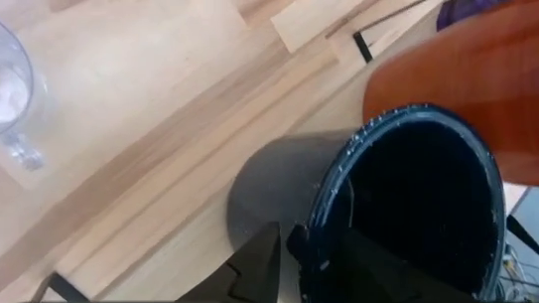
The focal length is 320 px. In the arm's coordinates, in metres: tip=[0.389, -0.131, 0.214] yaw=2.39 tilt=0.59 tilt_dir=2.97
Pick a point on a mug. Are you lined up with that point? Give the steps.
Mug: pixel (420, 217)
Where the gripper would land: (174, 188)
Offset right in the image ~ 0.071 m
Offset up in the image ~ -0.002 m
Image right, in the arm's axes = (cos(yaw), sin(yaw)) = (cos(2.39), sin(2.39)) = (-0.731, 0.683)
Image up, in the arm's axes = (-sin(yaw), cos(yaw)) = (-0.683, -0.731)
Move = offset right * image right + offset up * image up = 0.071 * (-0.731, 0.683) + (-0.002) * (-0.683, -0.731) = (-0.051, 0.050) m
Goal = tip + move = (0.389, -0.131) + (-0.051, 0.050) = (0.338, -0.081) m
Length of the move = sqrt((-0.051)**2 + 0.050**2) = 0.071 m
Lined up (within 0.02 m)? 0.071 >= 0.02, so no
